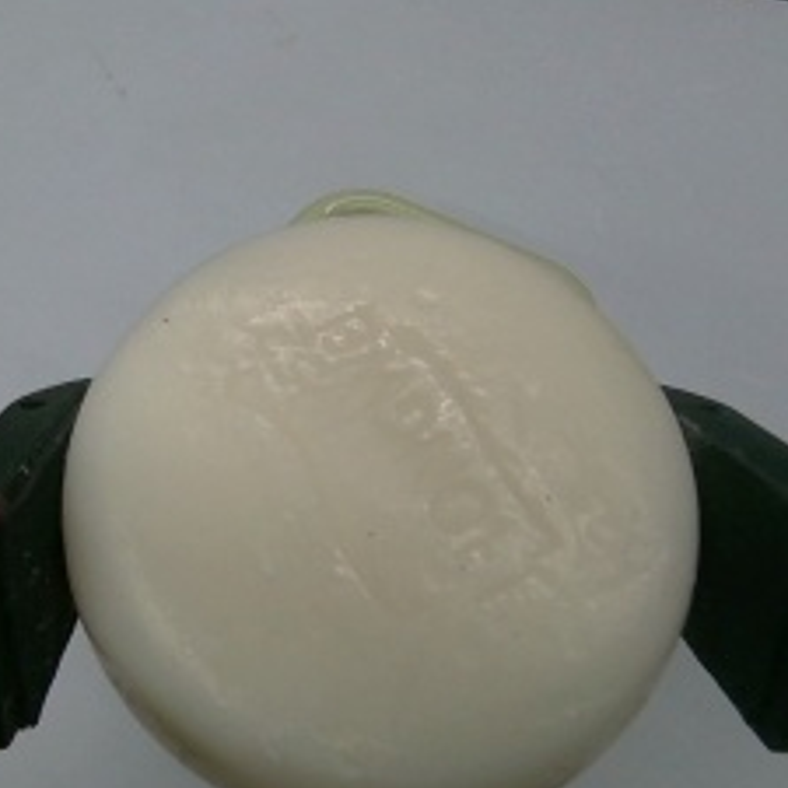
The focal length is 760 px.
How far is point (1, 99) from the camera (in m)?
0.30
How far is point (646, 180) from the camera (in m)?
0.26
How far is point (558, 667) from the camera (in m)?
0.07
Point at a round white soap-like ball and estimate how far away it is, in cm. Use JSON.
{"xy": [383, 485], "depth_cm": 7.3}
